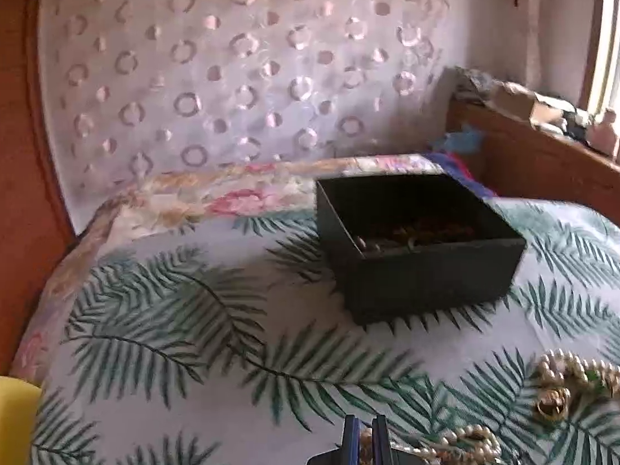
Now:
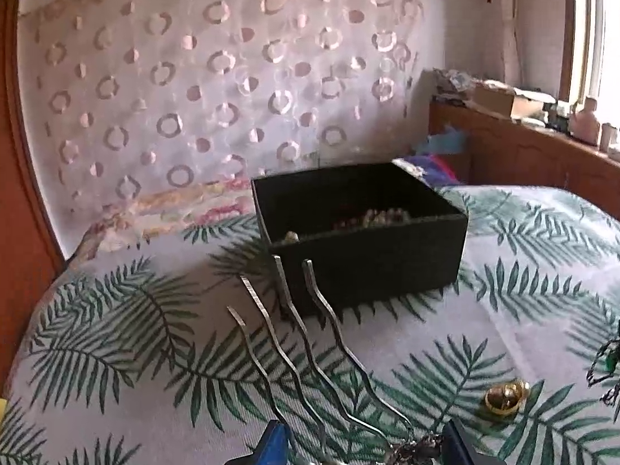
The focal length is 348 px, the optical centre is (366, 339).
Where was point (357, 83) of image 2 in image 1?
[378, 75]
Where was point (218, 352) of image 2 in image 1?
[294, 352]
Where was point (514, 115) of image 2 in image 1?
[534, 120]
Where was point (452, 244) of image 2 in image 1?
[508, 264]
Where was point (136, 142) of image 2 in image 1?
[151, 119]
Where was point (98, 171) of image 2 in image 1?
[111, 146]
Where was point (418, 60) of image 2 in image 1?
[441, 57]
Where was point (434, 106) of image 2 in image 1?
[453, 104]
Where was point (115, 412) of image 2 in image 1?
[183, 408]
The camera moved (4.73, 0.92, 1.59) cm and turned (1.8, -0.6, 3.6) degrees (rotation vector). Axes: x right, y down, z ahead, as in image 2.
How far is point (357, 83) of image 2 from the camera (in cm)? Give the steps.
Same point in image 1: (378, 75)
Lens distortion: too large to triangulate
Depth ≈ 164.8 cm
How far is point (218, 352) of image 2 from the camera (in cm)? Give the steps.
Same point in image 1: (294, 352)
Lens distortion: too large to triangulate
Depth ≈ 19.9 cm
